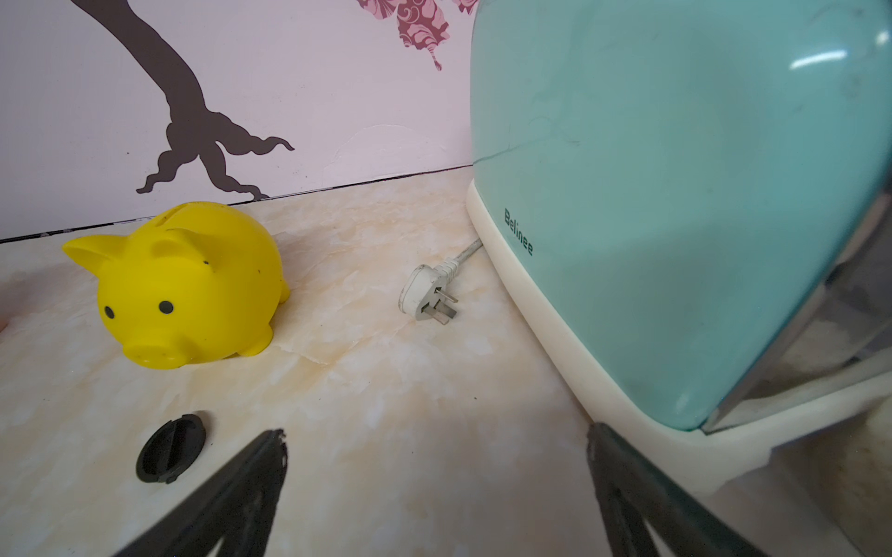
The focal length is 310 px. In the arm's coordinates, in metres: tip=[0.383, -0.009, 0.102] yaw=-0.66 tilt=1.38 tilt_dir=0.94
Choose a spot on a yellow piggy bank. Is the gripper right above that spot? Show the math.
Yellow piggy bank: at (193, 288)
Where the gripper would land: (462, 538)
Offset right in the image ≈ -0.150 m
Offset up in the image ≈ 0.097 m
Image right, in the arm's axes = (cos(yaw), sin(yaw)) = (cos(-0.66), sin(-0.66)) = (0.790, -0.613)
Image up, in the arm's axes = (-sin(yaw), cos(yaw)) = (0.613, 0.790)
Move = offset right × image right + offset up × image up = -0.150 × (0.790, -0.613) + 0.097 × (0.613, 0.790) = (-0.059, 0.169) m
New position = tip + move = (0.383, -0.009) + (-0.059, 0.169) = (0.324, 0.160) m
Length of the move = √((-0.059)² + 0.169²) = 0.179 m
Lined up (within 0.02 m)? 0.179 ≥ 0.02, so no
